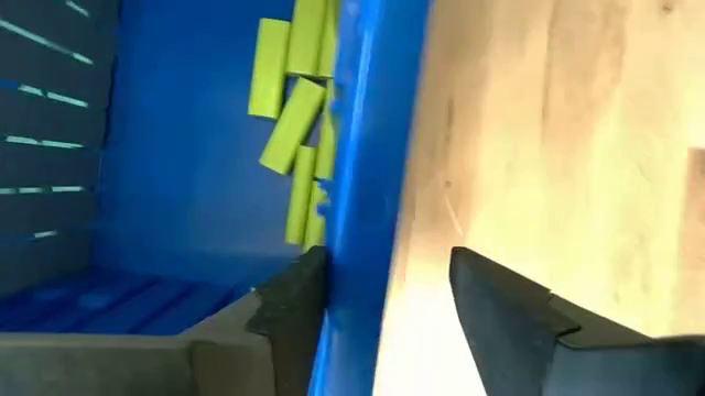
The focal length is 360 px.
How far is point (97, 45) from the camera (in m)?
0.223
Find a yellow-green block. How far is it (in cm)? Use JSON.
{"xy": [272, 33], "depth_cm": 22.7}
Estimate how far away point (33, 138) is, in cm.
19.1
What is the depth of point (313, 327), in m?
0.085
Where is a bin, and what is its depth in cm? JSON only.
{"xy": [143, 202], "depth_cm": 24.4}
